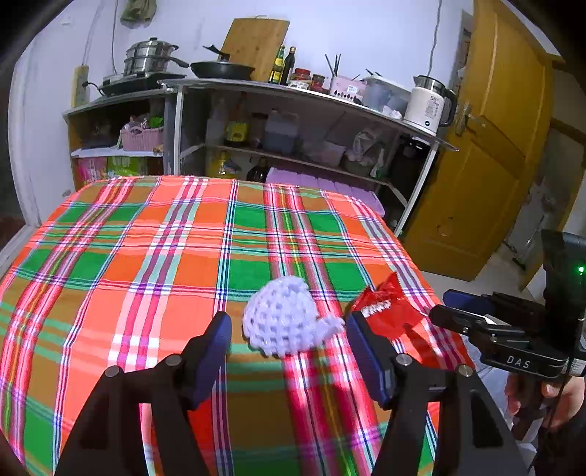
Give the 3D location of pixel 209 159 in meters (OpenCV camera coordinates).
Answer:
(-0.451, -0.536, 1.112)

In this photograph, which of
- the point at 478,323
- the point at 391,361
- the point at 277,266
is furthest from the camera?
the point at 277,266

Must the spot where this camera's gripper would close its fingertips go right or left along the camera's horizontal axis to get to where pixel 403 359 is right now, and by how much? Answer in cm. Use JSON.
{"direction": "right", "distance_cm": 4.5}

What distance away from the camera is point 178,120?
0.667 metres

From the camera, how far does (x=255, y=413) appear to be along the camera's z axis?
0.124 metres

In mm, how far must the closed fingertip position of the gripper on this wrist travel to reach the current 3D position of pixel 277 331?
20

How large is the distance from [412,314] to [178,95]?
36.96 inches

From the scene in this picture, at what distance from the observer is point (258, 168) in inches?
43.86

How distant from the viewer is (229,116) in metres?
0.906

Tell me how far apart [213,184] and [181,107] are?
1.992ft

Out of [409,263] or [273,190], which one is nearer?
[409,263]

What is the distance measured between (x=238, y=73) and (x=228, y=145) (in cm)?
39.0

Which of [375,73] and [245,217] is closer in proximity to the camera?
[245,217]

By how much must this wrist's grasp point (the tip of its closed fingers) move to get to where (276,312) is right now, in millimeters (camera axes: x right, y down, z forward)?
(-9, 1, 11)

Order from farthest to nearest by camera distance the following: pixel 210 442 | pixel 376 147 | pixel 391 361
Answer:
pixel 376 147 > pixel 210 442 > pixel 391 361

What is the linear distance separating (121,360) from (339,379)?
169 millimetres

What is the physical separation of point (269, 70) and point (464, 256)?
153.6 cm

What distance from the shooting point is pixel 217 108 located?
33.95 inches

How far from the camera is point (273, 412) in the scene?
127 millimetres

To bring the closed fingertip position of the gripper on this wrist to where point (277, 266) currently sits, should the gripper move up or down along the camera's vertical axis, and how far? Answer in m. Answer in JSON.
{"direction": "up", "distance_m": 0.023}

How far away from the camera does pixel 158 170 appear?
0.823m

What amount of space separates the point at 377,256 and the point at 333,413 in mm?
216

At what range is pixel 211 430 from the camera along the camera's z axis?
0.106m

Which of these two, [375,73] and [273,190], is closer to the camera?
[273,190]

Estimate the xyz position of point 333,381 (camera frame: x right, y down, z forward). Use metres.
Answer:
(0.034, 0.097, 0.153)

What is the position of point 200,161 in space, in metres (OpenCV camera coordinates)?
(-0.477, -0.503, 1.052)

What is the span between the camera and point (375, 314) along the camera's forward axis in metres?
0.211
